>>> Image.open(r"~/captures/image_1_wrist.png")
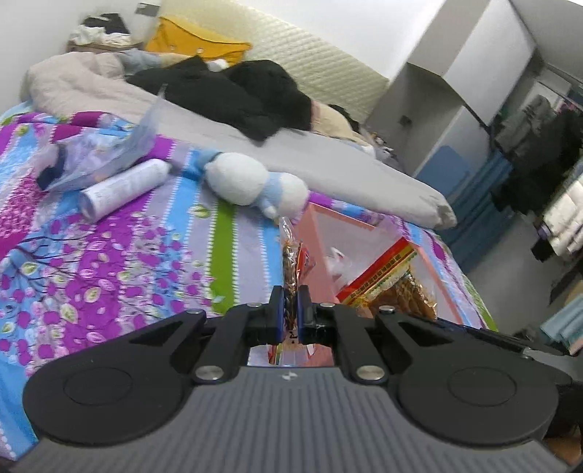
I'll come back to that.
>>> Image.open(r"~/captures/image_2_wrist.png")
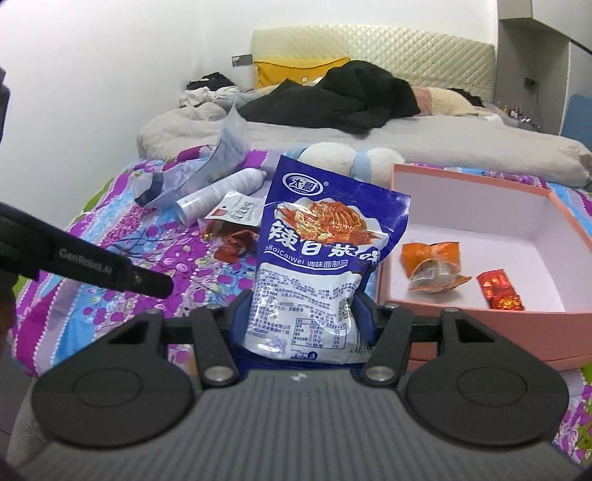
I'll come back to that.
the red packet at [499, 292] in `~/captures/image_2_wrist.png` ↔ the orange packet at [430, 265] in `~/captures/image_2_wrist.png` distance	0.125 meters
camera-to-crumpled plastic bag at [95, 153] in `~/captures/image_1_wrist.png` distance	0.414 meters
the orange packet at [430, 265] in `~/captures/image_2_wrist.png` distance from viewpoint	0.353 meters
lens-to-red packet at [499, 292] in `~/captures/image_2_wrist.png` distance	0.325 meters
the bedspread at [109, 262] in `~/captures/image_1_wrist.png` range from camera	0.340 meters
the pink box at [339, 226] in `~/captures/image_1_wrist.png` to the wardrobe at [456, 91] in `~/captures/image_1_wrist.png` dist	1.813 meters
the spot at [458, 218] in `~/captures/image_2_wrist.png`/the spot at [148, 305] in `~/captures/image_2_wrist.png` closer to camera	the spot at [148, 305] in `~/captures/image_2_wrist.png`
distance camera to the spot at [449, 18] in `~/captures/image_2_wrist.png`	1.346 meters
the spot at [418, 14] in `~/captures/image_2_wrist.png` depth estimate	1.395 meters
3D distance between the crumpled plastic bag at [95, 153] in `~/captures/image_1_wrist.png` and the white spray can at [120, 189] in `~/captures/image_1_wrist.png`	0.111 meters
